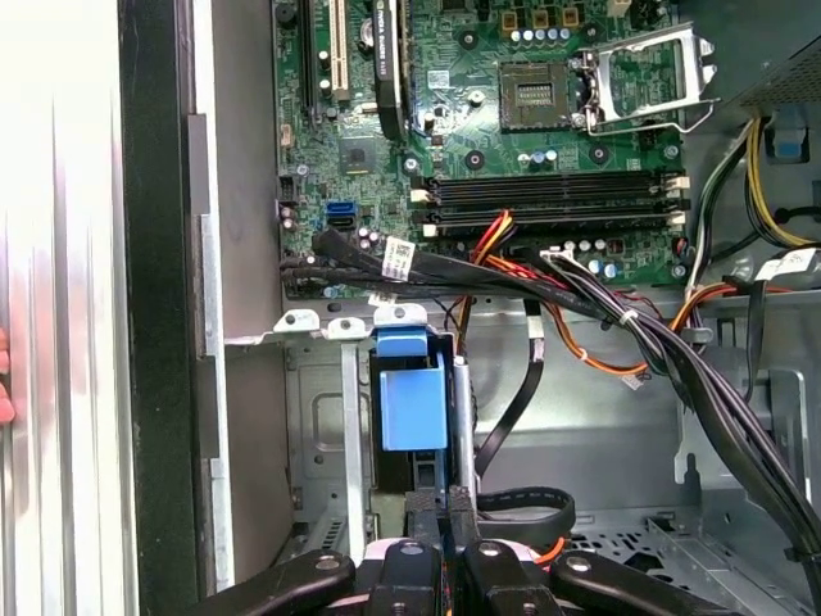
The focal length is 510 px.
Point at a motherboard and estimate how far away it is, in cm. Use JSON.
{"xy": [429, 114], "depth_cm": 30.2}
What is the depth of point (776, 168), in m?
0.313
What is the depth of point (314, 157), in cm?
31.1
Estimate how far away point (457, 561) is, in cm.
11.7
